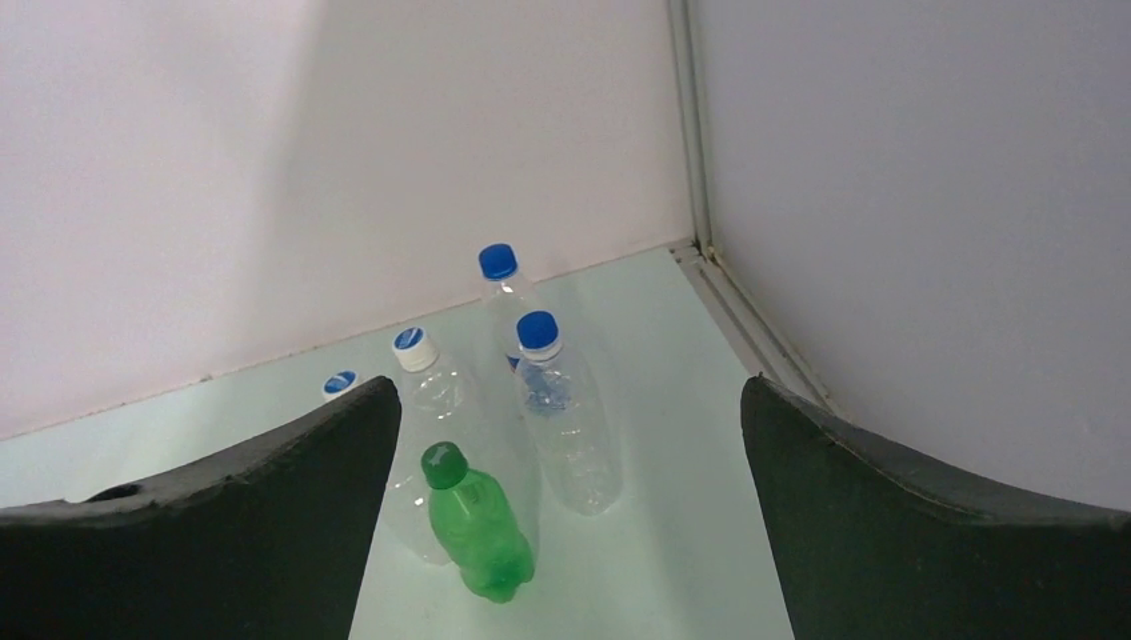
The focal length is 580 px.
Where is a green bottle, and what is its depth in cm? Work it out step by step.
Position in the image: (476, 532)
Edge pixels: (438, 538), (509, 504)
Span in pixels = √((509 - 438)² + (538 - 504)²) = 79 px
Actual span ≈ 5.7 cm
Depth = focal length · actual span / span in pixels = 580 · 5.7 / 79 = 41.8 cm
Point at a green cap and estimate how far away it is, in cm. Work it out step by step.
Position in the image: (442, 460)
Edge pixels: (433, 444), (453, 484)
Span in pixels = √((453 - 433)² + (484 - 444)²) = 45 px
Actual span ≈ 3.1 cm
Depth = focal length · actual span / span in pixels = 580 · 3.1 / 45 = 40.0 cm
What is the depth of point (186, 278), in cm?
79.8
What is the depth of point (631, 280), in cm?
82.4
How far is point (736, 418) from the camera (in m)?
0.58
